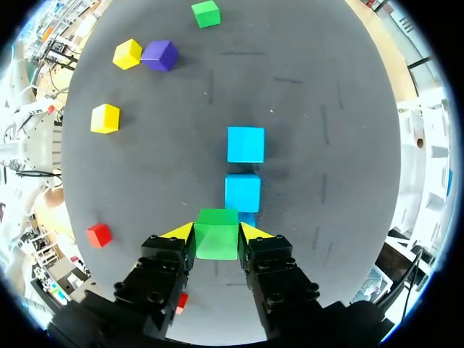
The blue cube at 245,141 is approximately 1.2 inches in width.
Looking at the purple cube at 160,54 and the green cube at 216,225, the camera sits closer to the green cube.
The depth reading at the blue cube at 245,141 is 4.9 inches.
